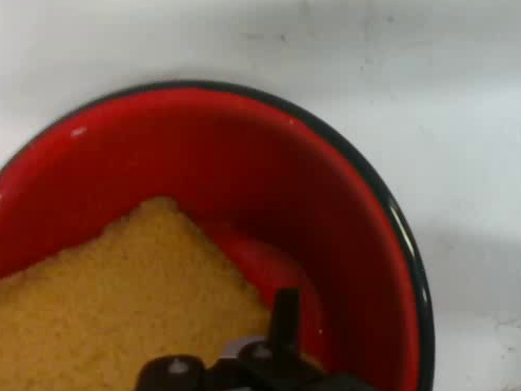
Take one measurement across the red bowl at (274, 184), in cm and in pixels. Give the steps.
Real size: about 13.0 cm
Edges: (19, 152), (425, 276)
Apparent size = sqrt((425 - 19)^2 + (276 - 152)^2) = 425 px
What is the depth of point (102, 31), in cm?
25.1
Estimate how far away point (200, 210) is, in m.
0.229
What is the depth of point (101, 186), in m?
0.212
